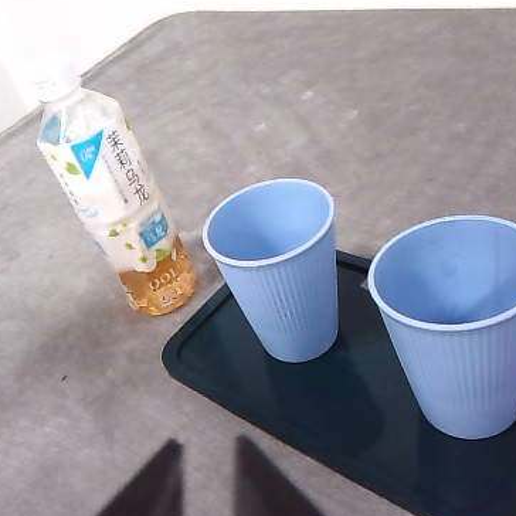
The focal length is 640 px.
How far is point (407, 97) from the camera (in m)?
0.622
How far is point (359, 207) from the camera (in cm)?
53.1
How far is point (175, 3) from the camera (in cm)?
94.6
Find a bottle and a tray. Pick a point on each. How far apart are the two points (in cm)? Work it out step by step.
Bottle: pixel (85, 141), depth ≈ 40.4 cm
Tray: pixel (343, 407), depth ≈ 39.7 cm
Gap across the image ≈ 23.3 cm
Depth gap = 40.4 - 39.7 = 0.7 cm
Total distance = √(gap across the image² + depth gap²) = √(23.3² + 0.7²) = 23.3 cm
